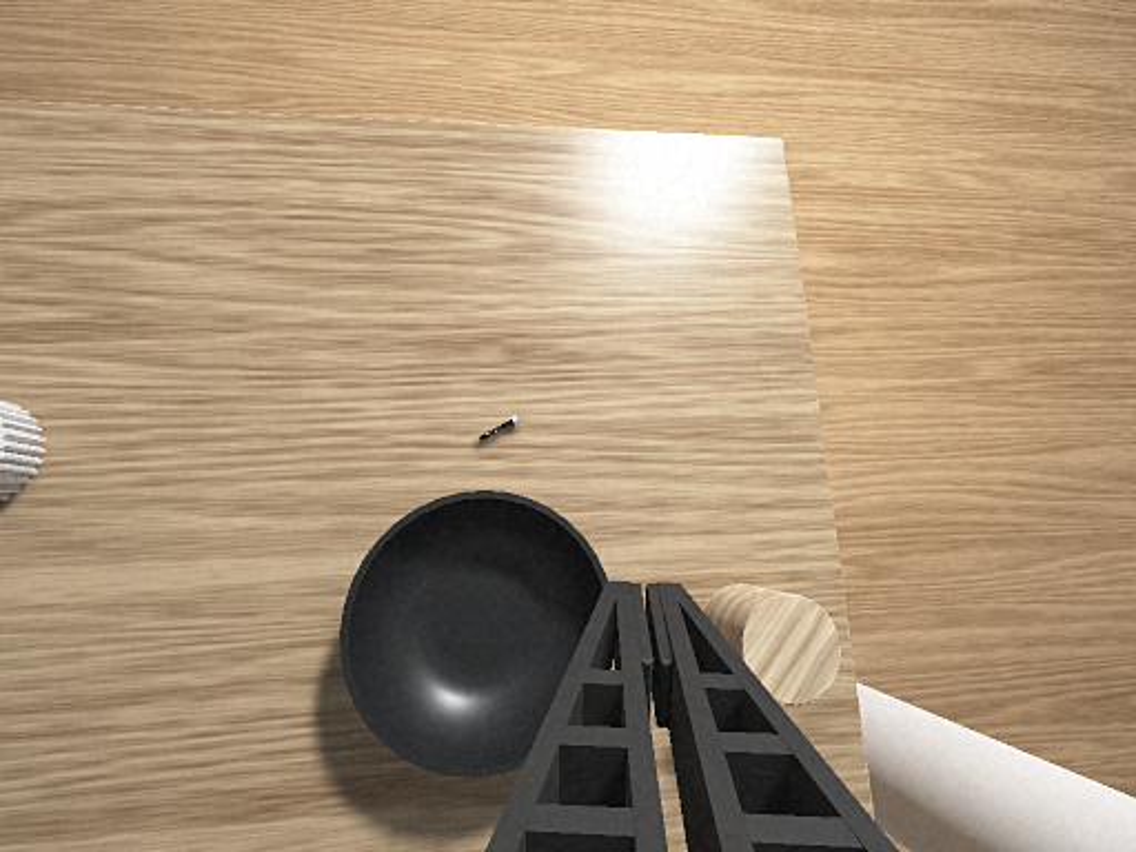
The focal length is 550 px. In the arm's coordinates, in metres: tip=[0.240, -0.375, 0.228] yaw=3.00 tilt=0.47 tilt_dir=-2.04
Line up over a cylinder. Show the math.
Cylinder: pixel (779, 640)
Spot straight below the gripper: (561, 566)
Gap right in the image ≈ 0.080 m
Gap up in the image ≈ -0.023 m
Image right, in the arm's axes = (cos(yaw), sin(yaw)) = (cos(3.00), sin(3.00)) = (-0.990, 0.141)
Image up, in the arm's axes = (-sin(yaw), cos(yaw)) = (-0.141, -0.990)
Move = gap right × image right + gap up × image up = 0.080 × (-0.990, 0.141) + (-0.023) × (-0.141, -0.990) = (-0.076, 0.034) m
Target = tip + move = (0.240, -0.375) + (-0.076, 0.034) = (0.164, -0.341) m
Distance to move = √((-0.076)² + 0.034²) = 0.083 m
Lined up already (within 0.02 m)? 0.083 ≥ 0.02, so no
